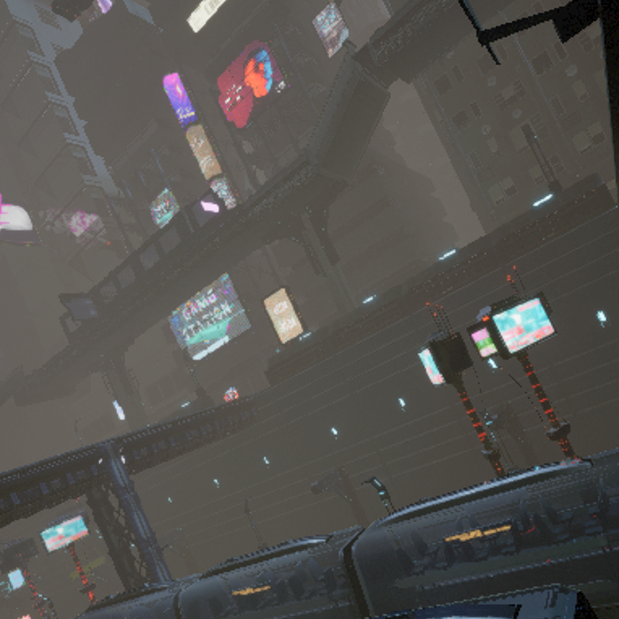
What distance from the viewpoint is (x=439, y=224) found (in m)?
53.1

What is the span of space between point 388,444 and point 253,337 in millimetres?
22162

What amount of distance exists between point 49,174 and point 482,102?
193 feet

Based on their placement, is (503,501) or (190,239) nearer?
(503,501)

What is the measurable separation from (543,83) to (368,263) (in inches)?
685

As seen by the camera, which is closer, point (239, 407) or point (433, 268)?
point (433, 268)

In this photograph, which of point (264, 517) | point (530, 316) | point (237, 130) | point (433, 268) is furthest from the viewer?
point (237, 130)

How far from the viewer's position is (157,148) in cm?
5784

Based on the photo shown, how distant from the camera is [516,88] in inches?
1526

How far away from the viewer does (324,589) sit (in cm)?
1554

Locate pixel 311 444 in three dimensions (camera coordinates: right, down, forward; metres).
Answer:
(0.19, 9.75, 35.83)

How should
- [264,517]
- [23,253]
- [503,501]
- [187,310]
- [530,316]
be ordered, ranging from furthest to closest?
[23,253], [187,310], [264,517], [530,316], [503,501]

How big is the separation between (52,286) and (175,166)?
101 feet

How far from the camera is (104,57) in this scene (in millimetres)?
60730

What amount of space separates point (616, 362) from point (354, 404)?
15.4 metres

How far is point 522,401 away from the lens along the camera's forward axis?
2818cm

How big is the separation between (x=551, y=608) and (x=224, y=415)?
25799 millimetres

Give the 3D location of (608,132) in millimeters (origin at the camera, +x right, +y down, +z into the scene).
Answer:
(19190, -11085, 34365)

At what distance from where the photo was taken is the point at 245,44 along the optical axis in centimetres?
4949

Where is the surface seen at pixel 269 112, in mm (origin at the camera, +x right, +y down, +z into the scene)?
(-3498, -17381, 50023)

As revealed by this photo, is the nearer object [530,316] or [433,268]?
[530,316]

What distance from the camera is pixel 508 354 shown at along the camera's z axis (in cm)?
1599

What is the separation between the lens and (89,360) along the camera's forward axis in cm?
5240
